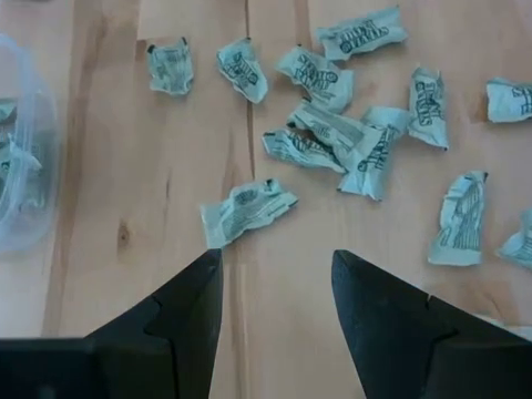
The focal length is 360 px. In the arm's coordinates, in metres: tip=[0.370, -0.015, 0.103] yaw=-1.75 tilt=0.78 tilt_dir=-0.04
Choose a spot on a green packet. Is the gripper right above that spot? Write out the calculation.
Green packet: pixel (359, 34)
Where the gripper would land: (289, 307)
Error right in the picture ≈ 0.055 m
Error up in the picture ≈ 0.167 m
Picture right, in the arm's axes = (cos(yaw), sin(yaw)) = (cos(-1.75), sin(-1.75)) = (-0.178, -0.984)
Picture up, in the arm's axes = (-sin(yaw), cos(yaw)) = (0.984, -0.178)
Move = error right * picture right + error up * picture up = 0.055 * (-0.178, -0.984) + 0.167 * (0.984, -0.178) = (0.155, -0.084) m
Target = tip + move = (0.370, -0.015) + (0.155, -0.084) = (0.525, -0.099) m
Distance to move = sqrt(0.155^2 + (-0.084)^2) = 0.176 m
Lined up (within 0.02 m)? 0.176 >= 0.02, so no
